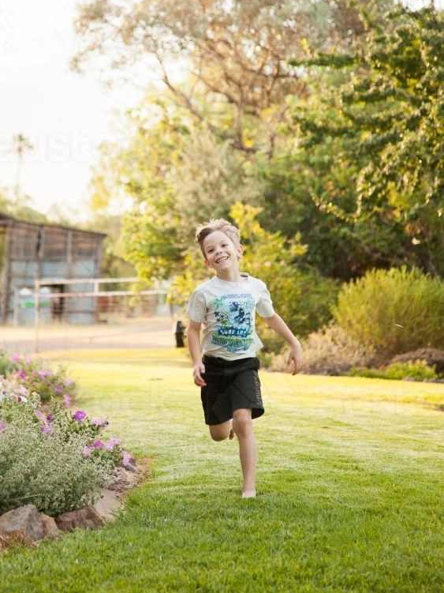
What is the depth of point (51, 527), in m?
4.297
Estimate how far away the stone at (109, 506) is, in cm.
477.7
